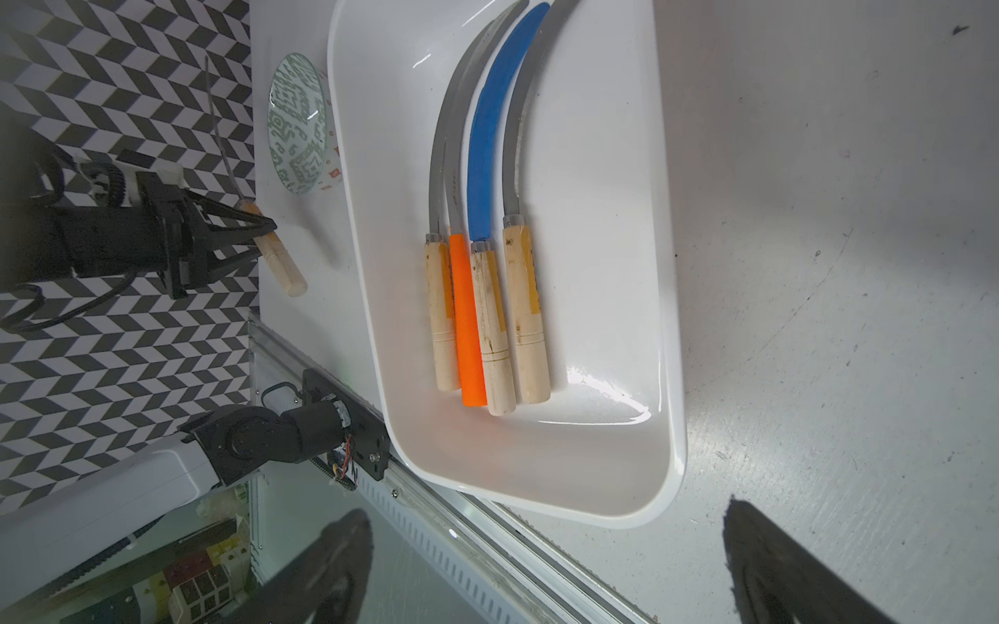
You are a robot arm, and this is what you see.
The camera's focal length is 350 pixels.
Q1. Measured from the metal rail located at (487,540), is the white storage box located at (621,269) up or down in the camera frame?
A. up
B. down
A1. A

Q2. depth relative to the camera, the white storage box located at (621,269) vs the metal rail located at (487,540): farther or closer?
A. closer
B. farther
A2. A

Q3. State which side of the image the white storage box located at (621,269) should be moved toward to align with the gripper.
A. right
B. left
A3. B

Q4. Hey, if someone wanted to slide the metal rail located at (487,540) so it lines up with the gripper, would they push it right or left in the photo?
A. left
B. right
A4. B

